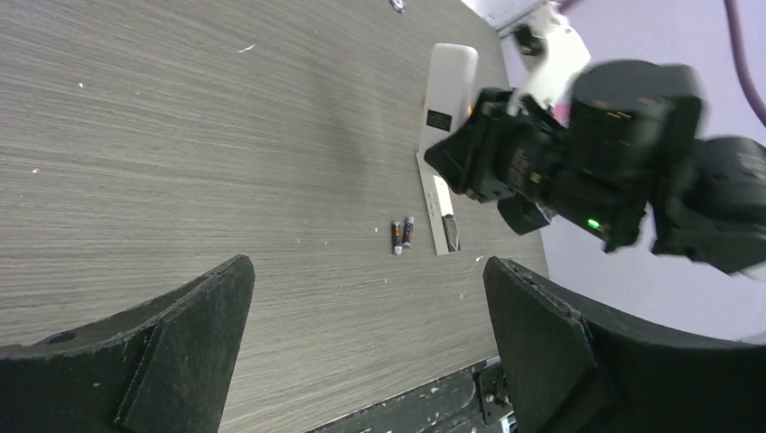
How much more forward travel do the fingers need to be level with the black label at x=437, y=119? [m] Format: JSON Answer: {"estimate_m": 0.255}
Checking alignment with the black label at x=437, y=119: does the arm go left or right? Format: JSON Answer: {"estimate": "right"}
